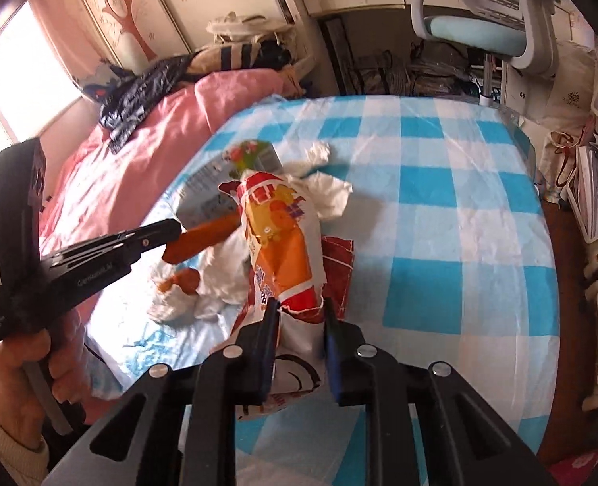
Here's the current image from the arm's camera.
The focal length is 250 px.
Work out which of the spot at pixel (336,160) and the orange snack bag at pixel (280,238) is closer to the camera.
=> orange snack bag at pixel (280,238)
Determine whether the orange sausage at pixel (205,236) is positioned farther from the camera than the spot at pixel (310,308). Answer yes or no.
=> yes
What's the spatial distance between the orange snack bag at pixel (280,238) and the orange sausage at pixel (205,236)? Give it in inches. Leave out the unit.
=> 4.2
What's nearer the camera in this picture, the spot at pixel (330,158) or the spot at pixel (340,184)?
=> spot at pixel (340,184)
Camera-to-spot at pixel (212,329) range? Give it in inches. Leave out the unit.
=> 7.3
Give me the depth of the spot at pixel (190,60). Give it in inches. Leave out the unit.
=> 21.7
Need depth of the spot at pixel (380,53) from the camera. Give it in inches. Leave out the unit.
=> 42.6
